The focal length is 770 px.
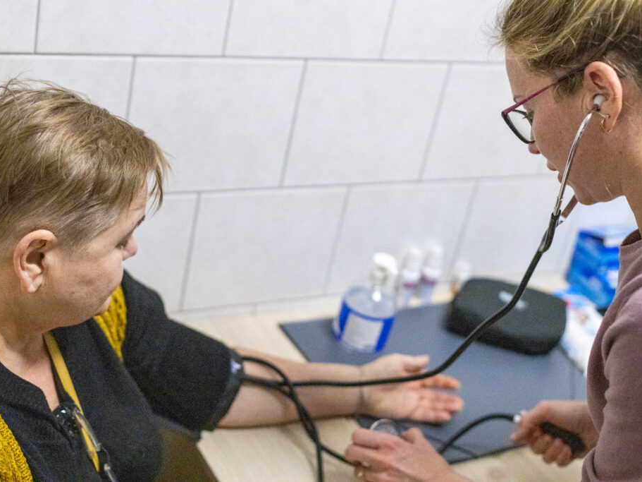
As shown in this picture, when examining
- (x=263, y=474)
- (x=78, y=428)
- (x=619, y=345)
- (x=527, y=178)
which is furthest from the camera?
(x=527, y=178)

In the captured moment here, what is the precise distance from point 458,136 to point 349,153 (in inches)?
10.9

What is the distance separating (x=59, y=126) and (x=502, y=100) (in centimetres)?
109

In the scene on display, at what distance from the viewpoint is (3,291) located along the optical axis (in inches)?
34.6

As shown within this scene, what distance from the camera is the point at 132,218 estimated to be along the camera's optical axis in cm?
91

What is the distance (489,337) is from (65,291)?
3.33 feet

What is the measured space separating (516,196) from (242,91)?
794mm

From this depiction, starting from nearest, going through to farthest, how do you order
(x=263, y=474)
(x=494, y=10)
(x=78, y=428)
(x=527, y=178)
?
(x=78, y=428), (x=263, y=474), (x=494, y=10), (x=527, y=178)

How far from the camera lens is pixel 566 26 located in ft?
2.60

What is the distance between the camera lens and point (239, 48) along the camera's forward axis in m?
1.32

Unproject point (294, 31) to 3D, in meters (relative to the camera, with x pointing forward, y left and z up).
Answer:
(1.36, 0.05, 0.37)

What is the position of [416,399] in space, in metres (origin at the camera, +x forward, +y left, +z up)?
(1.40, -0.17, -0.29)

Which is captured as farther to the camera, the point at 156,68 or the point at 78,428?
the point at 156,68

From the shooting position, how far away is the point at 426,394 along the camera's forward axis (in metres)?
1.41

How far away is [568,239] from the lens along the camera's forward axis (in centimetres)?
202

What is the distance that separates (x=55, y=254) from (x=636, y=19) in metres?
0.66

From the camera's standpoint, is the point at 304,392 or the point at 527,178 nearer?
the point at 304,392

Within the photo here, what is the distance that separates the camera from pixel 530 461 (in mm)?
1340

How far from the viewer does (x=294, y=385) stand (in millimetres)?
1325

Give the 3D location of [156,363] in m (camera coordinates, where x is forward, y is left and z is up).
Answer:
(1.20, 0.26, -0.19)

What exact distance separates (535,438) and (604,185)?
603 millimetres

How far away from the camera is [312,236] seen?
63.3 inches

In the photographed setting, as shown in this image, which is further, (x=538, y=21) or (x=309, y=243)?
(x=309, y=243)
